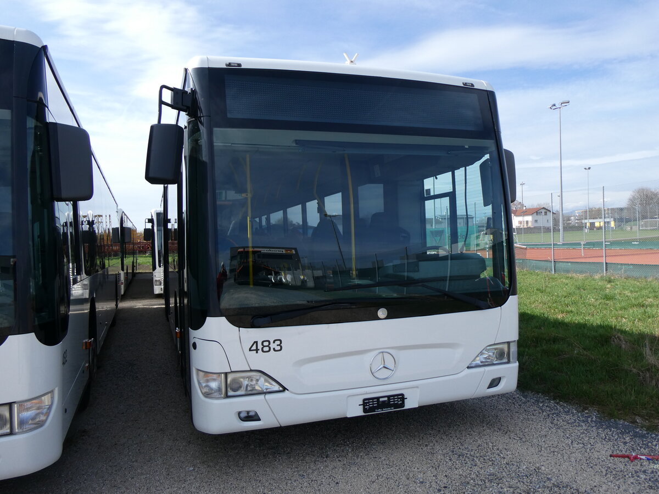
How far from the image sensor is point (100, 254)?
7.36 metres

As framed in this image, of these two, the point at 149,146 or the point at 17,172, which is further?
the point at 149,146

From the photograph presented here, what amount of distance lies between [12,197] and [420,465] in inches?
122

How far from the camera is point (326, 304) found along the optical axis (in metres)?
3.57

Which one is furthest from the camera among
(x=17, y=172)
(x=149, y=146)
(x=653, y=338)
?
(x=653, y=338)

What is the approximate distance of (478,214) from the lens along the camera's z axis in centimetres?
414

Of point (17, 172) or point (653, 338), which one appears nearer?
point (17, 172)

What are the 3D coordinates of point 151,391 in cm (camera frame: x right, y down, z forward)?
(-195, 159, 587)

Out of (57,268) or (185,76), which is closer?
(57,268)

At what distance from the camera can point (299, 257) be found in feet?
11.8

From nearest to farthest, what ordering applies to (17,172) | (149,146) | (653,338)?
(17,172), (149,146), (653,338)

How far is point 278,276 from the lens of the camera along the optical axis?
11.5 feet

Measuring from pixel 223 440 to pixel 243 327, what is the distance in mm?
1355

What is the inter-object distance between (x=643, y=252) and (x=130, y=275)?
73.5 ft

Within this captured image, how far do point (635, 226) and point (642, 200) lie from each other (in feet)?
4.72

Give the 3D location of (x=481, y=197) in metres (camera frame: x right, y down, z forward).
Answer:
(1.18, -0.38, 4.15)

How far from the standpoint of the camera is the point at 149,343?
8.67 m

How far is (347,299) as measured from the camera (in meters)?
3.62

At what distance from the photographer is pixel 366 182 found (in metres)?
3.80

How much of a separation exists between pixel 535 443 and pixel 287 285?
2.30 metres

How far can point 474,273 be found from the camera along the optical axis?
401cm

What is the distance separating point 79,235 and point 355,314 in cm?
289

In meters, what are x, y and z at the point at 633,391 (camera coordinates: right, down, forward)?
(2.85, 1.36, 5.03)
